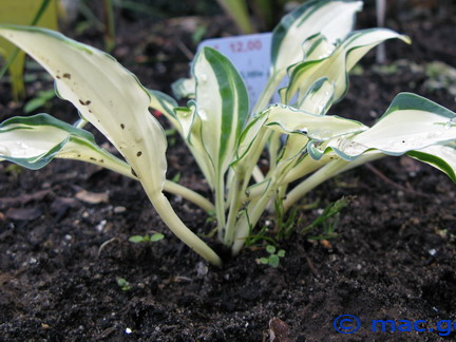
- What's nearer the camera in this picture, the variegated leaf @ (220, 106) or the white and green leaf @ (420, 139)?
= white and green leaf
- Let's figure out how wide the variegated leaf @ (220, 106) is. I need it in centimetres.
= 2.5
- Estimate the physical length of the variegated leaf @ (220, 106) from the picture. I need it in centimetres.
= 6.4
